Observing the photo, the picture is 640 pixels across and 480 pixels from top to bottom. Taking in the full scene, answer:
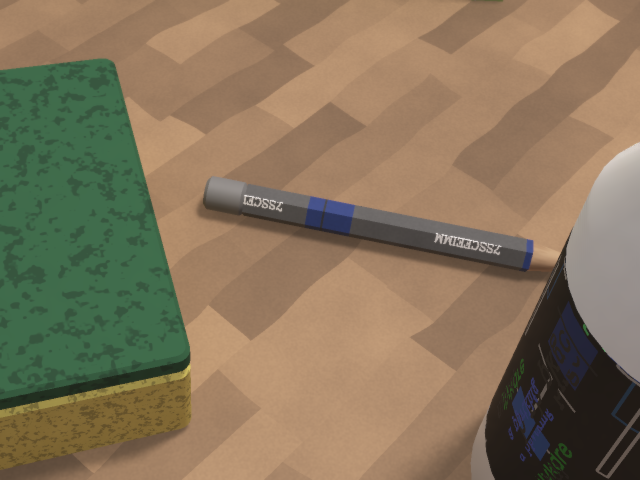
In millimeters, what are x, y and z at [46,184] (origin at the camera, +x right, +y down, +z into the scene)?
(-67, -14, 224)

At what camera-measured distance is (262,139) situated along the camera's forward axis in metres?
0.29

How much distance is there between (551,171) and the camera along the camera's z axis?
291 mm

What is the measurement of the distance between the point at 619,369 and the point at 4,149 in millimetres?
157

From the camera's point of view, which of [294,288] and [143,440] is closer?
[143,440]

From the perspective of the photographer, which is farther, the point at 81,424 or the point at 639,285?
the point at 81,424

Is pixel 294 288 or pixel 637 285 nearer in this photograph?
pixel 637 285

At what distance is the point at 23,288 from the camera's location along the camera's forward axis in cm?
20.3

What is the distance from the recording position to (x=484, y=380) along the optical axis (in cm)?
23.8

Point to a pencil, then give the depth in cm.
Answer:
[377, 225], 25.8 cm

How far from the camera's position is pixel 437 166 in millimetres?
288

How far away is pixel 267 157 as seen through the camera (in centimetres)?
28.3

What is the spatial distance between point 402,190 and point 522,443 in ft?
0.36

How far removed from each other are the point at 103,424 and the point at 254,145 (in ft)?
0.36

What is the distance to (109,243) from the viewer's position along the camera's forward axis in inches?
8.42

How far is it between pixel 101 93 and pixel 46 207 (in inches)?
1.68

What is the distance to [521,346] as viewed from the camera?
0.19m

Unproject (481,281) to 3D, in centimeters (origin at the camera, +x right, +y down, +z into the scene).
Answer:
(4.6, 1.2, 25.9)
